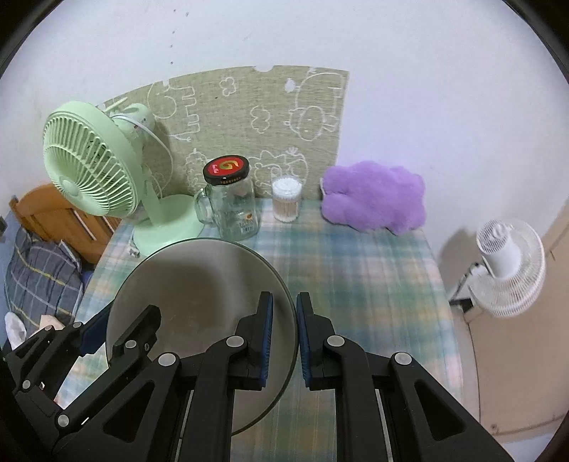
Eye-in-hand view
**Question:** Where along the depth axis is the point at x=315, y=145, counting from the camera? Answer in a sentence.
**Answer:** The distance from the camera to the point at x=315, y=145 is 0.383 m.

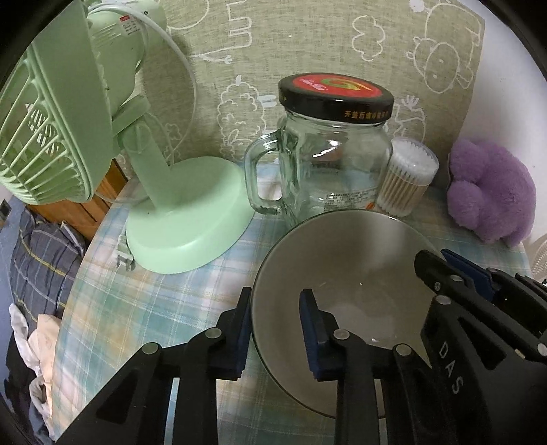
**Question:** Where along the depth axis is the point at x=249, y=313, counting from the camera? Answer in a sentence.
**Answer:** The distance from the camera to the point at x=249, y=313 is 0.099 m.

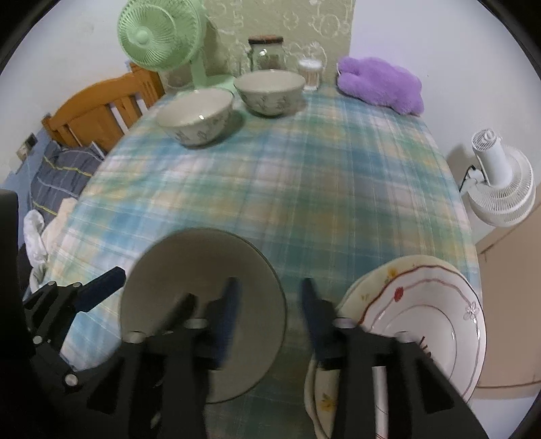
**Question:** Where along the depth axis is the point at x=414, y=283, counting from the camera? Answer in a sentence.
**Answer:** The distance from the camera to the point at x=414, y=283 is 0.145 m.

